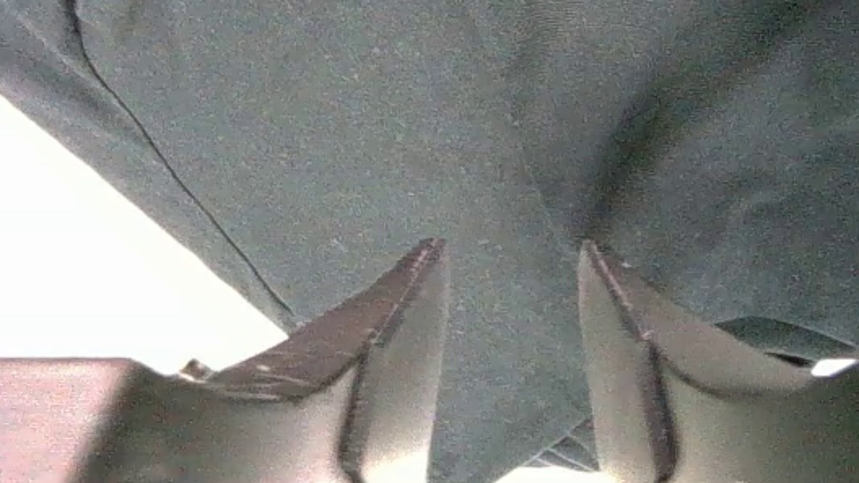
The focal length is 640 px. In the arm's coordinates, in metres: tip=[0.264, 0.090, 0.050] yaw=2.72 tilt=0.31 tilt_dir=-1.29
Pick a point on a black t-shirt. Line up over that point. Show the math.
Black t-shirt: pixel (648, 21)
Where the gripper would land: (539, 164)
Gap right in the image ≈ 0.026 m
Gap up in the image ≈ 0.043 m
Image right, in the arm's axes = (cos(yaw), sin(yaw)) = (cos(2.72), sin(2.72)) = (-0.912, 0.409)
Image up, in the arm's axes = (-sin(yaw), cos(yaw)) = (-0.409, -0.912)
Move = gap right × image right + gap up × image up = 0.026 × (-0.912, 0.409) + 0.043 × (-0.409, -0.912) = (-0.041, -0.029) m
Target = tip + move = (0.264, 0.090) + (-0.041, -0.029) = (0.223, 0.061) m
Length of the move = √((-0.041)² + (-0.029)²) = 0.050 m
Lined up already (within 0.02 m)? 0.050 ≥ 0.02, so no
